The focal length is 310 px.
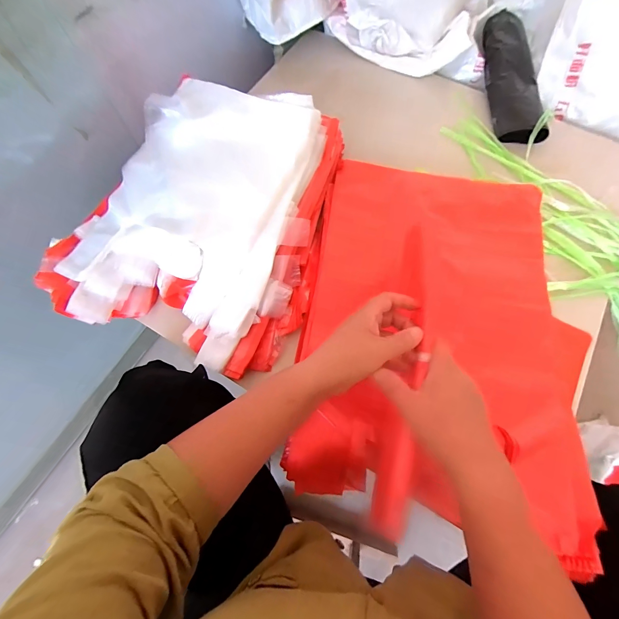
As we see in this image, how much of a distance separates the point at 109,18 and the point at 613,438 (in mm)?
1175

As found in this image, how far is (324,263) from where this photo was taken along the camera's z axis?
489 millimetres

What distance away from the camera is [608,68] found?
594mm

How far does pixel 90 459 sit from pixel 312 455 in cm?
27.4

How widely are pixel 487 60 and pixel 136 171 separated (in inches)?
29.00

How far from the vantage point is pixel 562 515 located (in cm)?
37.1

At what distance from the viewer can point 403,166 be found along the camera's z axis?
815 mm

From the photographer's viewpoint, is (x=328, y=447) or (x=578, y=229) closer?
(x=328, y=447)

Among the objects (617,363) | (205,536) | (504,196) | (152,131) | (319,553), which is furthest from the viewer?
(617,363)

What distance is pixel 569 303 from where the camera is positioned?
1.657 ft

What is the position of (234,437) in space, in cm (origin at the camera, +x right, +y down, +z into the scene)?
(-7.2, 12.4, 29.6)

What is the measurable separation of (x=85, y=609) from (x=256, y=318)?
32.0cm

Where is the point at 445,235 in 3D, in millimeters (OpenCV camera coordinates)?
(225, -122, 509)

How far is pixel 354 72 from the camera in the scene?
0.74m

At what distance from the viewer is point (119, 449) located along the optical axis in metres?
0.38

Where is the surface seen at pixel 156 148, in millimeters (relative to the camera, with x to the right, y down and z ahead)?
(-226, -237, 452)

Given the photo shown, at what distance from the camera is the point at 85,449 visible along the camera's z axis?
1.191 feet

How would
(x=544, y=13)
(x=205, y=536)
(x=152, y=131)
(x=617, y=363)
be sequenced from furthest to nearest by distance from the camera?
(x=617, y=363) > (x=544, y=13) > (x=152, y=131) > (x=205, y=536)

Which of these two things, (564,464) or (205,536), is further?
(564,464)

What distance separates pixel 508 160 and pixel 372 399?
533 millimetres

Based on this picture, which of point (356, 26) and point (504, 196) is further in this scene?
point (356, 26)

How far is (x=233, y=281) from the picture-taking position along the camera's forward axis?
448mm

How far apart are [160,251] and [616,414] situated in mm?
1218
